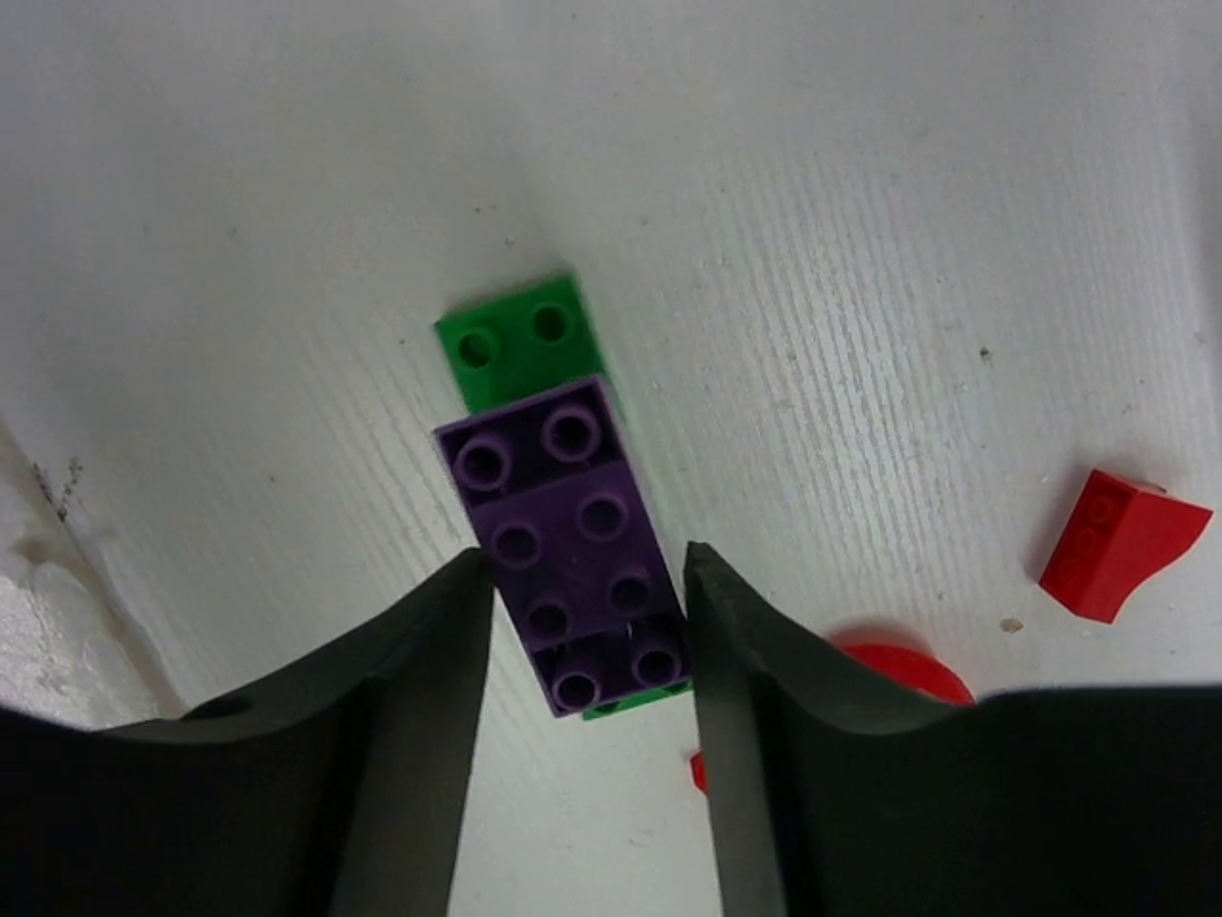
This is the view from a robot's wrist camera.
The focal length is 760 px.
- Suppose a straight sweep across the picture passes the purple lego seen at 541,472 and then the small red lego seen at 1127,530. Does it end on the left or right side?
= right
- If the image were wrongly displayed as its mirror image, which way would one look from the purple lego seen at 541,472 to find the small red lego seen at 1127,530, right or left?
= left
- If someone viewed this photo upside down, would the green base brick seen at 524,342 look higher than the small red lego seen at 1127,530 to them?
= no
